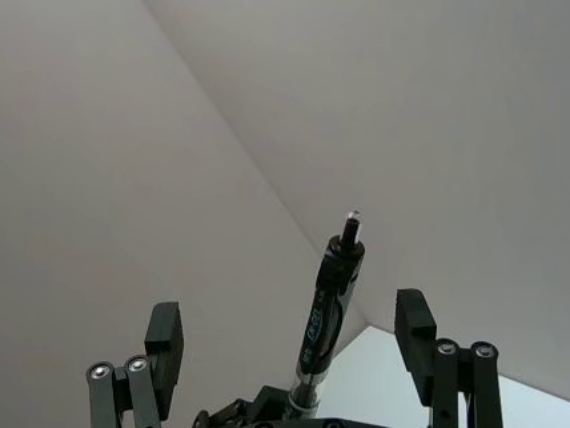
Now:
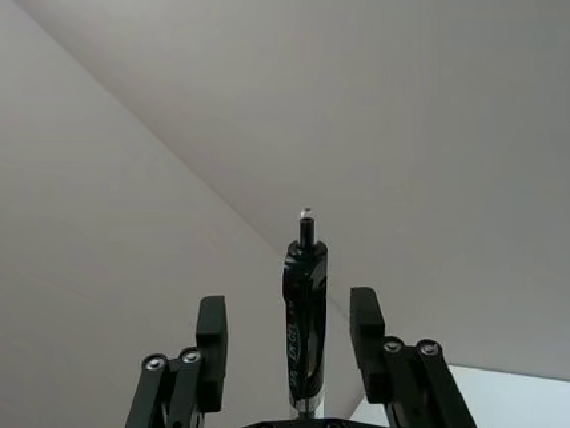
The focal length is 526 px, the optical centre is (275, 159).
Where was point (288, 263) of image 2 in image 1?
[327, 255]
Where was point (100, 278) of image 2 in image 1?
[111, 193]
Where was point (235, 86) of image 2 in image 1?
[281, 39]
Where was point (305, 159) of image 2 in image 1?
[334, 125]
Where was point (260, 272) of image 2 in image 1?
[262, 220]
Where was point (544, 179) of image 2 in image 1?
[565, 203]
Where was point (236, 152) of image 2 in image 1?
[266, 102]
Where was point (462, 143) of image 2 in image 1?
[495, 150]
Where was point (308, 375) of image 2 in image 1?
[320, 354]
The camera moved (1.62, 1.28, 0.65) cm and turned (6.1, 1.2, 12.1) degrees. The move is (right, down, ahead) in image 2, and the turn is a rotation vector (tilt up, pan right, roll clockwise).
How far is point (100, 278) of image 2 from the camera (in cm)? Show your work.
Match in image 1: (111, 193)
Lens distortion: small
With the camera's turn undone = (111, 193) rotated by (-6.1, -1.2, -12.1) degrees = (113, 286)
Parallax in x = 113 - 100 = 13 px
Pixels from centre = 113 - 275 = -162 px
Depth = (focal length * move right - pixels from centre * move ahead) / parallax = (526 * 1.62 - (-162) * 0.65) / 13 = (852.12 - (-105.3)) / 13 = 957.42 / 13 = 73.6 cm
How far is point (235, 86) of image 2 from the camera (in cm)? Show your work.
Match in image 1: (281, 39)
Lens distortion: small
With the camera's turn undone = (281, 39) rotated by (-6.1, -1.2, -12.1) degrees = (251, 99)
Parallax in x = 251 - 235 = 16 px
Pixels from centre = 251 - 275 = -24 px
Depth = (focal length * move right - pixels from centre * move ahead) / parallax = (526 * 1.62 - (-24) * 0.65) / 16 = (852.12 - (-15.6)) / 16 = 867.72 / 16 = 54.2 cm
